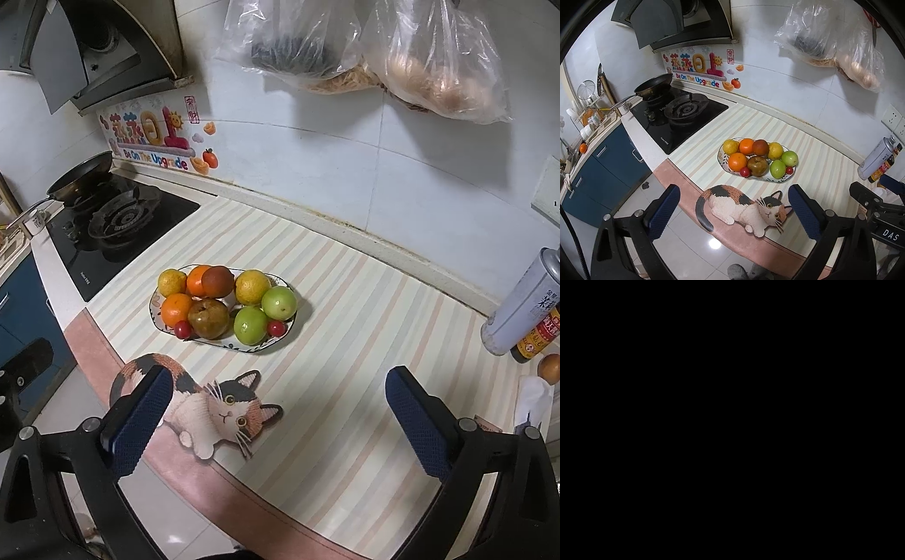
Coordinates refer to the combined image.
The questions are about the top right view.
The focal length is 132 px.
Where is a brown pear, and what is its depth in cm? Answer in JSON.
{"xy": [757, 166], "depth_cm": 38.6}
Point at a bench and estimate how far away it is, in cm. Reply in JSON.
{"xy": [808, 151], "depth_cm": 49.5}
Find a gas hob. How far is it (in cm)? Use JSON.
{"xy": [680, 116], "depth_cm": 62.8}
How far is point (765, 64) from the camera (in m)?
0.48
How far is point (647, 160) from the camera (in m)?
0.49
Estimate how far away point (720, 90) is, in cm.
74.9
